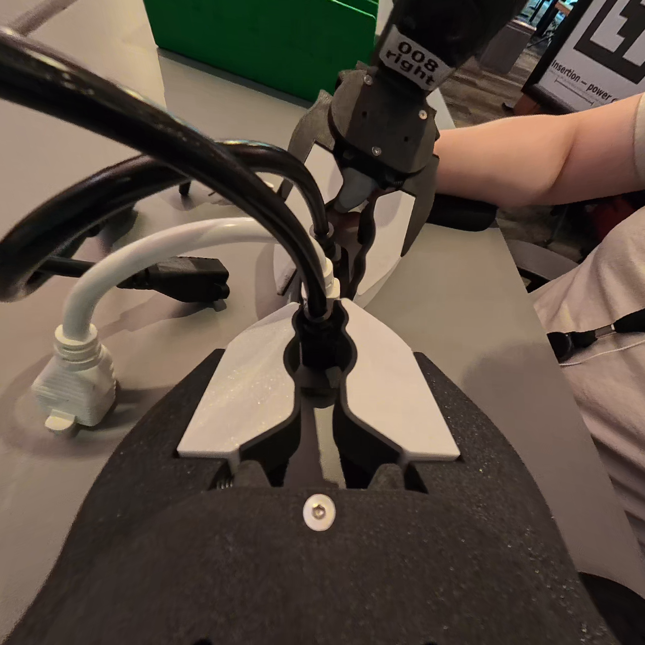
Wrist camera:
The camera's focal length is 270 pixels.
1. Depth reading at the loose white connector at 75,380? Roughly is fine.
Approx. 5 inches
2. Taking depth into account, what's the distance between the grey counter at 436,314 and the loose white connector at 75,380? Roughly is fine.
Approx. 10 inches
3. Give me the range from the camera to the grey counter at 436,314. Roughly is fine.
Approx. 10 inches
